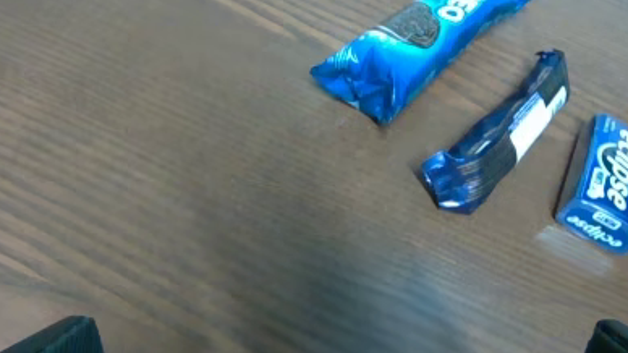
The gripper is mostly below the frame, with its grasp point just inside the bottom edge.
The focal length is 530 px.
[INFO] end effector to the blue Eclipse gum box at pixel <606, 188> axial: 6.5 in
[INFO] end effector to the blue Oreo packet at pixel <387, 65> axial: 7.2 in
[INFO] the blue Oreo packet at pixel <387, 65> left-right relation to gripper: right
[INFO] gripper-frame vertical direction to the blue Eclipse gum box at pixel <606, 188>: down
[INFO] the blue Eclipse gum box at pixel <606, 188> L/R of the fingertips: right
